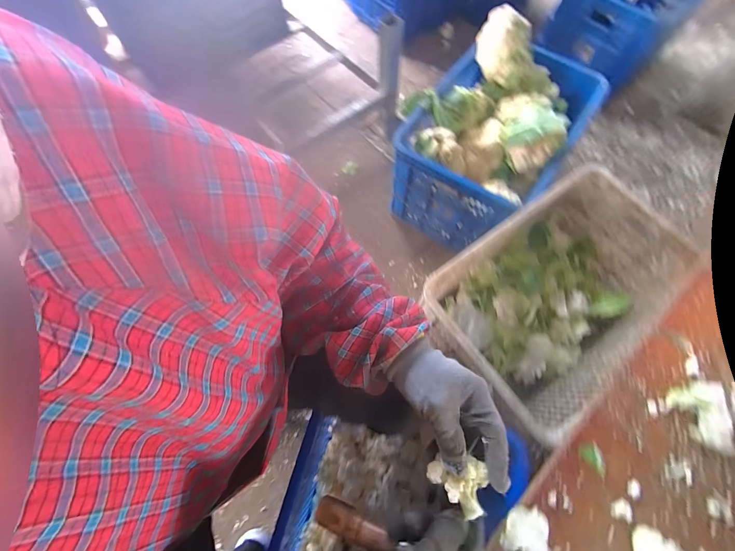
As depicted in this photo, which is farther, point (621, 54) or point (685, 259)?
point (621, 54)

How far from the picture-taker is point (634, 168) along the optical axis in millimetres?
1082

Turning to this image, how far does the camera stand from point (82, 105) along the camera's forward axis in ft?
0.447

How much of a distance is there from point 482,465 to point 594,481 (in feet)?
0.835

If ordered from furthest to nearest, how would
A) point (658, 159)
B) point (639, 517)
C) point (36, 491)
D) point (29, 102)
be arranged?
point (658, 159) → point (639, 517) → point (36, 491) → point (29, 102)

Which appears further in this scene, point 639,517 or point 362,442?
point 362,442

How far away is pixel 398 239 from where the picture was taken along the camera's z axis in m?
0.956

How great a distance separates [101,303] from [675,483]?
657 millimetres

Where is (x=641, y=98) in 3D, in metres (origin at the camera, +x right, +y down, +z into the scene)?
(1.026, -0.661, 1.157)

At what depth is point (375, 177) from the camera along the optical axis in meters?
1.031

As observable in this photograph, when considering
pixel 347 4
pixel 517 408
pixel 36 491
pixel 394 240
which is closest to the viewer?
pixel 36 491

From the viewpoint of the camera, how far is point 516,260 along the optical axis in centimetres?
80.7

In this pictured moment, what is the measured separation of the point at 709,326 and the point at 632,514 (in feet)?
1.082

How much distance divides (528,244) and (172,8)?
120.1 cm

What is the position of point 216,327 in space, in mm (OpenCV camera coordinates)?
(-107, 36, 218)

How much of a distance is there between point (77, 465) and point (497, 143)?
0.879 meters

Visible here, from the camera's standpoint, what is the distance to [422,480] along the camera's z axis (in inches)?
24.44

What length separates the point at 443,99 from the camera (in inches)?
31.44

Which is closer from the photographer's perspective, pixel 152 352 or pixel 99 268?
pixel 99 268

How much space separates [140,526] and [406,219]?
0.870 m

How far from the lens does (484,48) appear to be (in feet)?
2.638

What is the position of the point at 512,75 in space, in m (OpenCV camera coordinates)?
(0.387, -0.534, 0.826)

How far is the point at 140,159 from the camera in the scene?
0.158 meters
